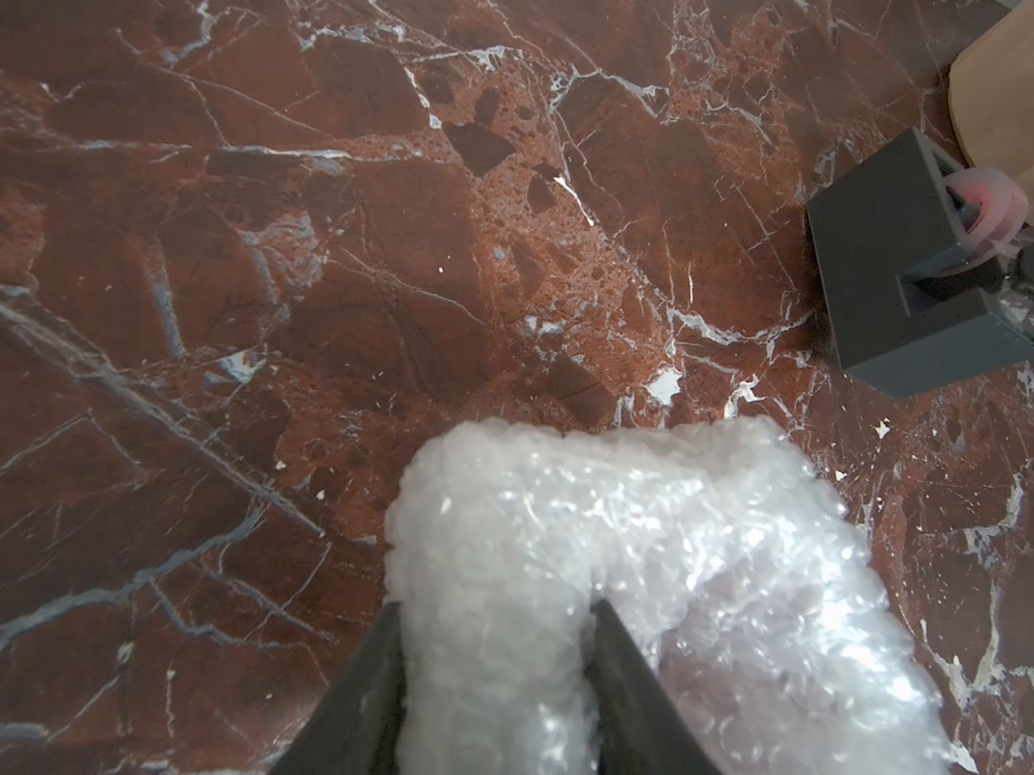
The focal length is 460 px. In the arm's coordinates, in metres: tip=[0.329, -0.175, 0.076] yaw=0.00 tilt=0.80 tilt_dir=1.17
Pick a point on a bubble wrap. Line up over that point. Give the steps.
Bubble wrap: at (761, 584)
Going straight down, the gripper lands at: (494, 624)
Gap right in the picture ≈ 0.050 m
Gap up in the picture ≈ 0.007 m
Picture right, in the arm's axes = (cos(yaw), sin(yaw)) = (cos(0.00), sin(0.00)) = (1.000, 0.000)
Picture up, in the arm's axes = (-sin(yaw), cos(yaw)) = (0.000, 1.000)
Move = gap right · picture right + gap up · picture up = 0.050 · (1.000, 0.000) + 0.007 · (0.000, 1.000) = (0.050, 0.007) m
New position = tip + move = (0.329, -0.175) + (0.050, 0.007) = (0.379, -0.168) m
Length of the move = √(0.050² + 0.007²) = 0.050 m
Lined up before the move (within 0.02 m)? 0.050 ≥ 0.02, so no
